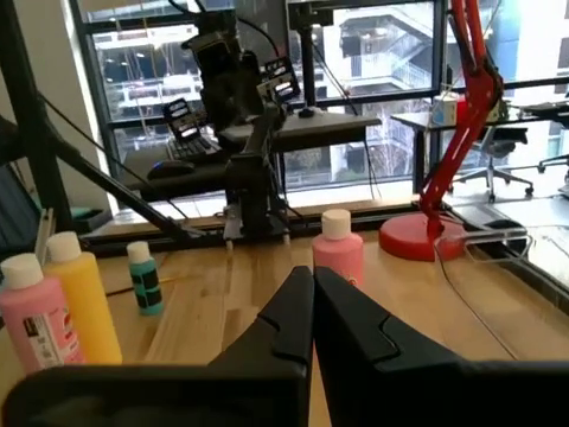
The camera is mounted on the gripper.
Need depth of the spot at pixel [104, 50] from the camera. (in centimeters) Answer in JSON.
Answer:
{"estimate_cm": 329.9}
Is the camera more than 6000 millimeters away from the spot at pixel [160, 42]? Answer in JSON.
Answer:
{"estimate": false}
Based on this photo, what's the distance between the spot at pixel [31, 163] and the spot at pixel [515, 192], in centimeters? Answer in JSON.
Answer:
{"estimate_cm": 369.9}
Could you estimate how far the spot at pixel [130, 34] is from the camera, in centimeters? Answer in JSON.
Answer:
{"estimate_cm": 325.5}
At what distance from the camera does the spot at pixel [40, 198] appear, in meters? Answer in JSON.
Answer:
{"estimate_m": 0.664}
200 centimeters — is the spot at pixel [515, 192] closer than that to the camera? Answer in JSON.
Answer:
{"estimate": false}
